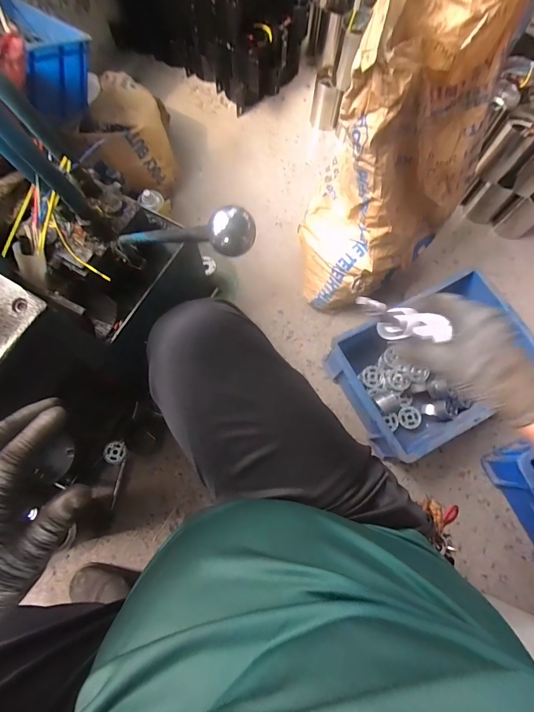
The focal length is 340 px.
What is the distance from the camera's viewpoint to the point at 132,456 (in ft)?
2.590

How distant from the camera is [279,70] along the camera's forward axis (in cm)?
107.7

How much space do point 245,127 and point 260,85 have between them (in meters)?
0.129

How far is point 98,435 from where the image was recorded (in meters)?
0.755

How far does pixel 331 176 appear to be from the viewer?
83.8cm

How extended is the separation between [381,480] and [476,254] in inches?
33.10

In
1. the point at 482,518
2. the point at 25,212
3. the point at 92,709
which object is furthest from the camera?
the point at 482,518

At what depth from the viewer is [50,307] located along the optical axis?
451mm

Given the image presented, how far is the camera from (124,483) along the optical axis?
77.9 cm

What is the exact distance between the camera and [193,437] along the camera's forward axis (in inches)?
15.81

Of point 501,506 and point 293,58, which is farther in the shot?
point 293,58

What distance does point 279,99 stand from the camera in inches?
44.55

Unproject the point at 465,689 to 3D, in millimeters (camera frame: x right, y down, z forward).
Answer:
(89, 150, 151)

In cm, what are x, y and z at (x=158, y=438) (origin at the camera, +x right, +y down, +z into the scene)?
(-25.4, 19.5, 78.5)

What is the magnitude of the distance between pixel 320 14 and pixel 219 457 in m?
1.334

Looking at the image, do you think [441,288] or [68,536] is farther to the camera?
[441,288]

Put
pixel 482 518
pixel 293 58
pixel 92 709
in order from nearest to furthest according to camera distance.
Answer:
pixel 92 709, pixel 482 518, pixel 293 58

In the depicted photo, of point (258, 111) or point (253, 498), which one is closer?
point (253, 498)

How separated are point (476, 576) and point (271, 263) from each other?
881 millimetres

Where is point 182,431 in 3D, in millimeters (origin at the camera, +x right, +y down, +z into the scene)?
(-103, 93, 409)

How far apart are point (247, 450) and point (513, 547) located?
746mm

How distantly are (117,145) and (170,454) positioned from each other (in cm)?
75.1

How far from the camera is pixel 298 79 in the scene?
1156 mm
